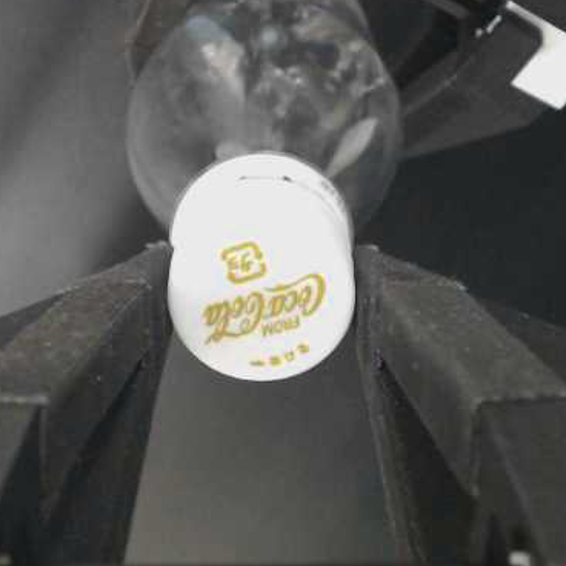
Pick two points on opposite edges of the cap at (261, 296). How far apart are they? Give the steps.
Actual size ≈ 3.8 cm
Edges: (261, 153), (261, 380)
Size in the image = 380 - 153 = 227 px
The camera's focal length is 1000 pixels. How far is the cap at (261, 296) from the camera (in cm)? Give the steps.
Distance = focal length * actual size / size in the image = 1000 * 3.8 / 227 = 16.7 cm
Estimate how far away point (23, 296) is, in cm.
37.6
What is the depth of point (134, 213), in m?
0.36
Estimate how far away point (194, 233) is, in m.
0.16
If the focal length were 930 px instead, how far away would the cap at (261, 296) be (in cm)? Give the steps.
Distance = focal length * actual size / size in the image = 930 * 3.8 / 227 = 15.6 cm
